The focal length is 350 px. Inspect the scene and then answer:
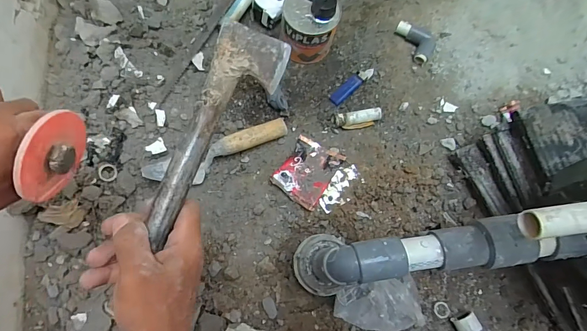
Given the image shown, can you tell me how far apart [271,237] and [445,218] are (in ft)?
0.95

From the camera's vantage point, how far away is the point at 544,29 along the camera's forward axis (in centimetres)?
73.3

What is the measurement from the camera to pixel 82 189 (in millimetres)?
517

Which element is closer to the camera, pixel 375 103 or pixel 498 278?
pixel 498 278

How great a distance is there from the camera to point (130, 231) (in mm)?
264

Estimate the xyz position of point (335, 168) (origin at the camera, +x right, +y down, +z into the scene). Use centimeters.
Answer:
(6.9, 0.4, 59.3)

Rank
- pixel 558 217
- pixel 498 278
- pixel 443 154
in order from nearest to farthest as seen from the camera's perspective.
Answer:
1. pixel 558 217
2. pixel 498 278
3. pixel 443 154

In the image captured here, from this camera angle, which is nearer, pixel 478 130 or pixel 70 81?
pixel 70 81

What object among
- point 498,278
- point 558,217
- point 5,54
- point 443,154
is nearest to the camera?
point 558,217

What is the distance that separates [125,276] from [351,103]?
0.51 m

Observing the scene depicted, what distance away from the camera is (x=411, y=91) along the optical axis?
0.68 m

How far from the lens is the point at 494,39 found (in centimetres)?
72.5

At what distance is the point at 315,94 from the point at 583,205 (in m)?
0.46

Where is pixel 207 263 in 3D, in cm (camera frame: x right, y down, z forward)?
(-13.5, 15.3, 54.3)

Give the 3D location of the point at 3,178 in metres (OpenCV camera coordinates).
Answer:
(-0.211, 0.010, 0.242)

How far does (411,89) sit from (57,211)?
630 millimetres

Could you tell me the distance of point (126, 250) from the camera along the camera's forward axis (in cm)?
25.2

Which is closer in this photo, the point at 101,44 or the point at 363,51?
the point at 101,44

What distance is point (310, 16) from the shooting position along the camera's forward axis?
1.957 ft

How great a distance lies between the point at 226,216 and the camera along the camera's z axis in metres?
0.57

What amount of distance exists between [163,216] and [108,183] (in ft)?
1.08

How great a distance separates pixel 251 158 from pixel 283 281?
0.21 metres

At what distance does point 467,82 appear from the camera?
2.264ft
